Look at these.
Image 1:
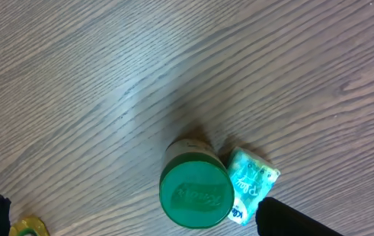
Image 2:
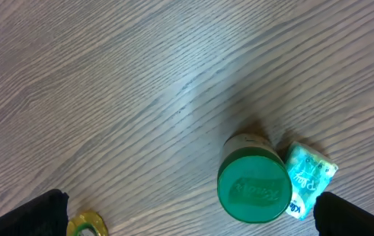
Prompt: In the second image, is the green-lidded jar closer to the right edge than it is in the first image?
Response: yes

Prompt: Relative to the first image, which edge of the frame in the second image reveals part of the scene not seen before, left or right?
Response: left

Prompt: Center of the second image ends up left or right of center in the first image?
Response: left

